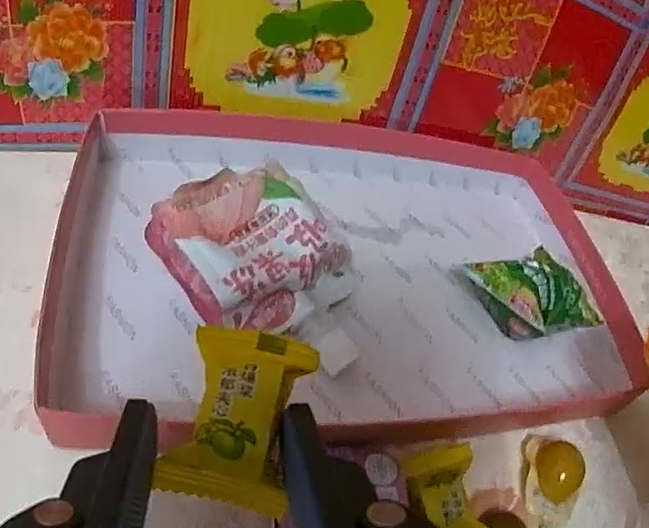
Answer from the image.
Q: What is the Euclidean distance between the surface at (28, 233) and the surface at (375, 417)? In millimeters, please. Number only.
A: 179
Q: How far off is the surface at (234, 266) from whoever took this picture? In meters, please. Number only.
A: 0.191
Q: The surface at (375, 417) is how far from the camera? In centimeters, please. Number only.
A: 19.9
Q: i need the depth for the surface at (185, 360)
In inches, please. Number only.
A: 7.5
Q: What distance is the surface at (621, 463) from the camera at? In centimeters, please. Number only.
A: 21.8
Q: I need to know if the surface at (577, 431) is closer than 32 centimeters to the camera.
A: Yes
